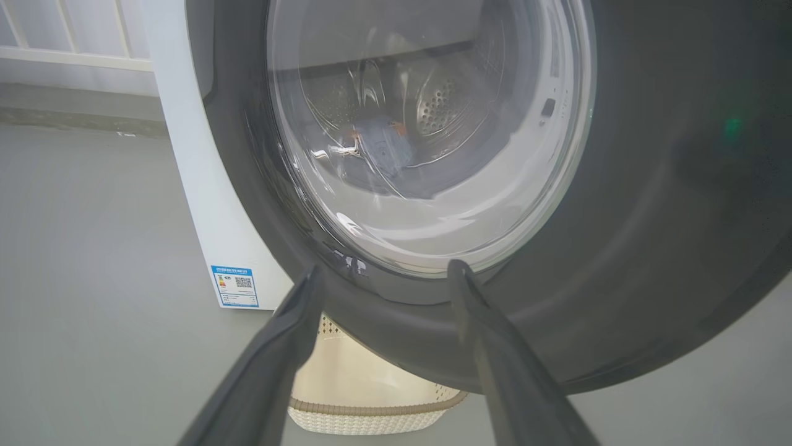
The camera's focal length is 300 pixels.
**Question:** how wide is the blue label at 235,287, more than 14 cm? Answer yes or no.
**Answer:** no

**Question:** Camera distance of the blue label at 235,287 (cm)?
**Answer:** 52.6 cm

